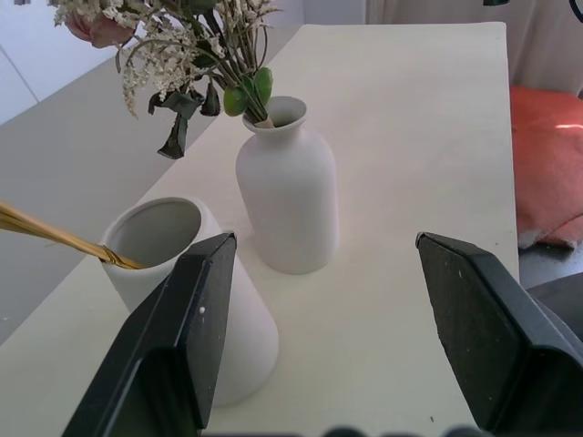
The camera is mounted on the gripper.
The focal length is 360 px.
1. how far is the point at (x=486, y=223) from the point at (x=188, y=86) in real life
I'd say 27.8 centimetres.
2. Farther one, the point at (x=325, y=247) or the point at (x=250, y=171)?
The point at (x=325, y=247), I'd say.
3. Given the point at (x=188, y=86) and the point at (x=83, y=71), return the one farther from the camera.
The point at (x=83, y=71) sits farther back.
4. the depth at the point at (x=486, y=223)?
I'd estimate 32.4 centimetres.
5. please estimate depth for the point at (x=430, y=187)
36.7 centimetres from the camera.
6. What's the distance from my viewpoint to the point at (x=472, y=232)?
31.8 centimetres.
